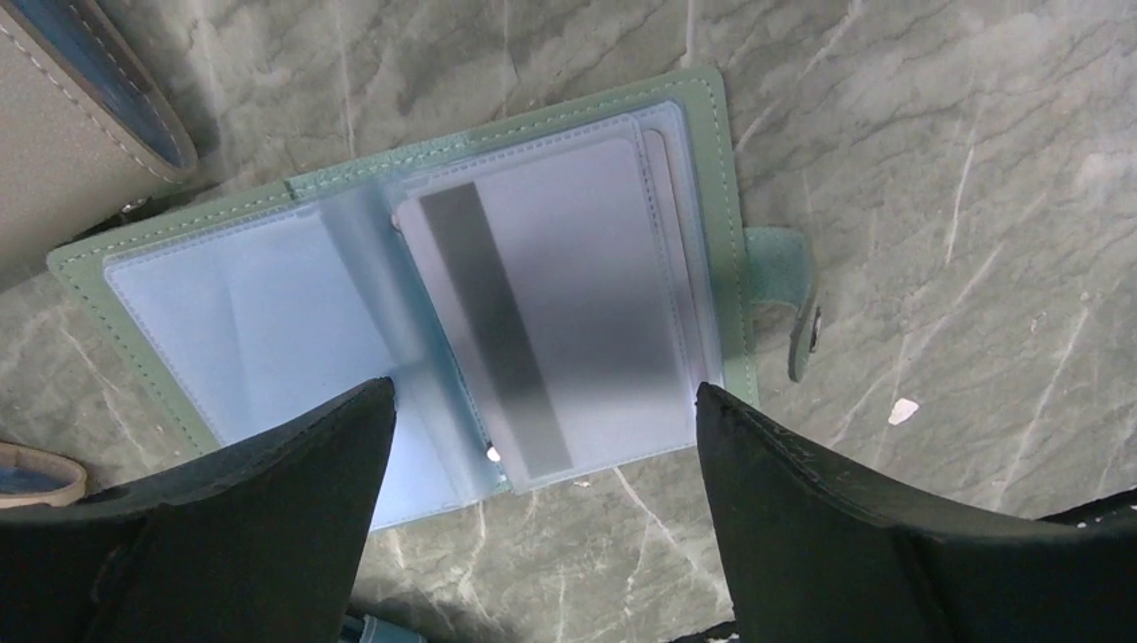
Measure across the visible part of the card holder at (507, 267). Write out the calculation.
Real size: about 16.4 cm
Edge pixels: (160, 403), (747, 241)
Size in pixels = sqrt((747 - 160)^2 + (403 - 241)^2) = 609 px
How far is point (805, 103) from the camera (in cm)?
13.6
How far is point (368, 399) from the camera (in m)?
0.129
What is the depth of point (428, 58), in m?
0.126
